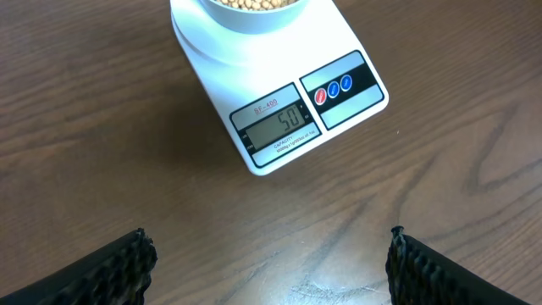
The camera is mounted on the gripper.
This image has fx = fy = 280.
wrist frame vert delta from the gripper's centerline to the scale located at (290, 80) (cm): up: 2.1
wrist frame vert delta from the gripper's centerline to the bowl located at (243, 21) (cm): up: 7.0
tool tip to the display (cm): 16.7
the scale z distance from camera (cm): 25.2
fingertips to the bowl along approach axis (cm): 15.9
